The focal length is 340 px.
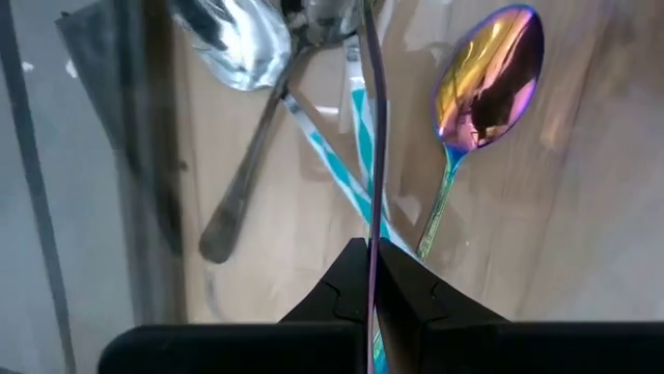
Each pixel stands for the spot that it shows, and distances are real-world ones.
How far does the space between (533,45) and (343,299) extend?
112 millimetres

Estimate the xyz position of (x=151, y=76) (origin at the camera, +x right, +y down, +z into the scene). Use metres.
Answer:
(-0.083, -0.052, 0.152)

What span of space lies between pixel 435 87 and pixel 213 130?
3.94 inches

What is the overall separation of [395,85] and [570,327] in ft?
0.39

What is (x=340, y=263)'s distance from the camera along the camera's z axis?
85mm

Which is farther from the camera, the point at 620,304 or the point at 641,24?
the point at 620,304

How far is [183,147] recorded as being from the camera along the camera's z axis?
16.1cm

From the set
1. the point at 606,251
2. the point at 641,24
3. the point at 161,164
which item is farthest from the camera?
the point at 161,164

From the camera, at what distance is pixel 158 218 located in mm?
177

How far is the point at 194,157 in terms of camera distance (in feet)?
0.53

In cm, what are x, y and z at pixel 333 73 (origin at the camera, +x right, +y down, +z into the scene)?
(-0.1, -4.9, 14.0)

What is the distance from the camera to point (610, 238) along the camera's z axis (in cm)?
14.1

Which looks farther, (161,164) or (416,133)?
(161,164)

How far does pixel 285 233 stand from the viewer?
16.7cm

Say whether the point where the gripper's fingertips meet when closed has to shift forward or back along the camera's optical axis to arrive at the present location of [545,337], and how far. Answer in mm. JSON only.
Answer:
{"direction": "back", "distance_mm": 75}

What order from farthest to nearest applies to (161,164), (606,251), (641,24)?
(161,164), (606,251), (641,24)

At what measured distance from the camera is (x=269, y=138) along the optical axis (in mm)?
152

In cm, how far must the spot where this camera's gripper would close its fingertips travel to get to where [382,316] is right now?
2.7

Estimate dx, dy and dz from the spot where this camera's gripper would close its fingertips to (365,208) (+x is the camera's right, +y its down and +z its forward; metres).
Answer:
(0.004, -0.011, 0.047)

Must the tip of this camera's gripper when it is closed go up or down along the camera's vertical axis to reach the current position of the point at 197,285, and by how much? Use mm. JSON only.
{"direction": "down", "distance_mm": 34}

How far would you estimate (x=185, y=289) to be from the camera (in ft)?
0.62

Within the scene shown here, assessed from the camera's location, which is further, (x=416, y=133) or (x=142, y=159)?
(x=142, y=159)

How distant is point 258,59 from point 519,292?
0.509 feet

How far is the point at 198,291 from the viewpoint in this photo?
18.8cm

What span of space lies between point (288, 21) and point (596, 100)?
12.2cm

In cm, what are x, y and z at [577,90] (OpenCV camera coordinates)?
(9.4, -3.8, 12.9)

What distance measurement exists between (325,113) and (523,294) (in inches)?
4.85
